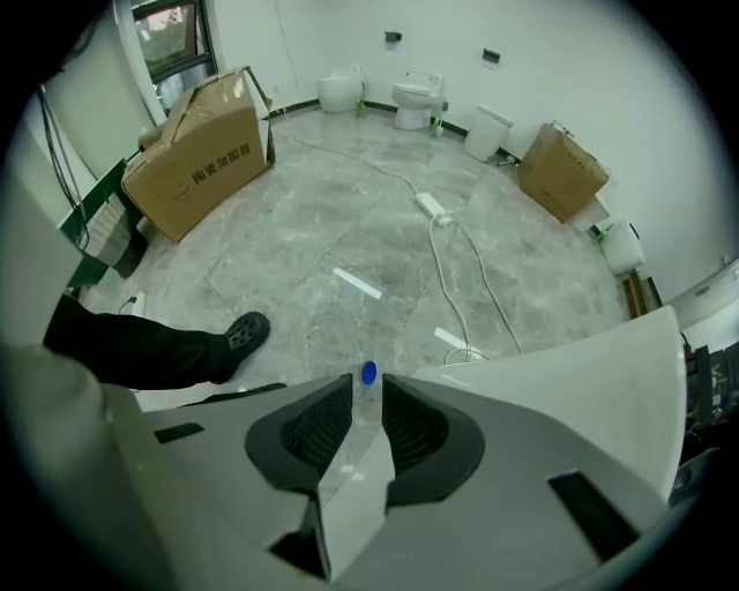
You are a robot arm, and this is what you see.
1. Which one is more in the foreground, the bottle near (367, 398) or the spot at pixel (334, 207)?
the bottle near (367, 398)
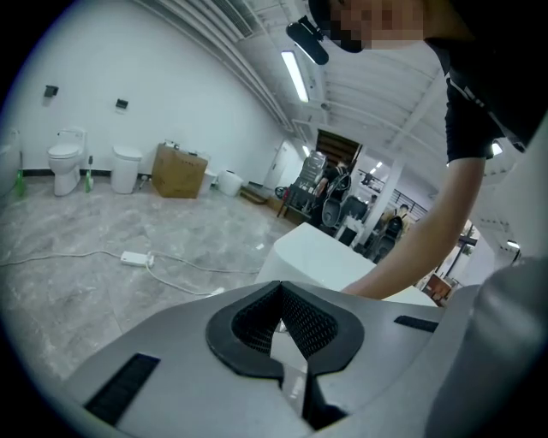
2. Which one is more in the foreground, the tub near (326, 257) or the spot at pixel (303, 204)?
the tub near (326, 257)
